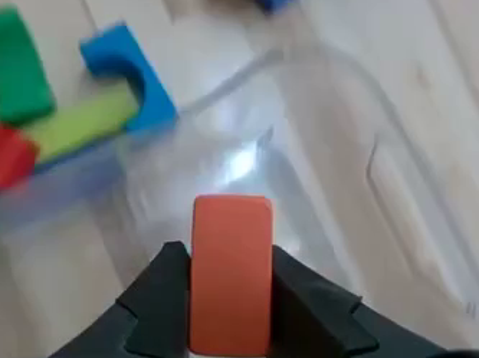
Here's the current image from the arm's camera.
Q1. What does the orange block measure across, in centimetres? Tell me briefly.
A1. Looks like 1.6 centimeters.

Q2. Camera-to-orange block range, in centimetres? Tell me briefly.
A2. It's roughly 9.0 centimeters from the lens.

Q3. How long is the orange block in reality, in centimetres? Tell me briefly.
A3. Around 3.1 centimeters, longest side.

